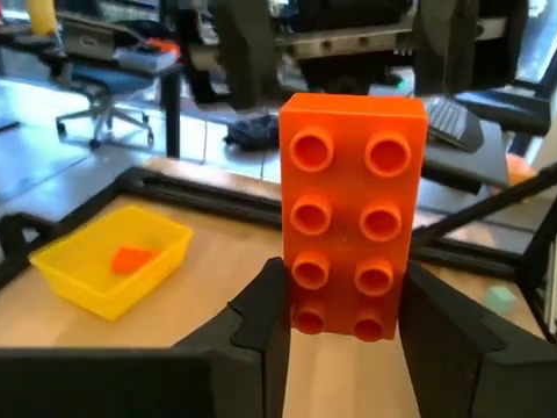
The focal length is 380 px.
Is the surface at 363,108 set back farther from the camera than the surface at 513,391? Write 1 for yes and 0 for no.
1
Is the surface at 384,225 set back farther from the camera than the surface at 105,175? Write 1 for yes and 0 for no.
0
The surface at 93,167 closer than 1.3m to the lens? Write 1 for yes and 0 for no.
0
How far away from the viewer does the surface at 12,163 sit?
2.56m.
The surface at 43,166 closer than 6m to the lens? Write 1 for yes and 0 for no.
1
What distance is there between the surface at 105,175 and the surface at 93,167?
0.14m.
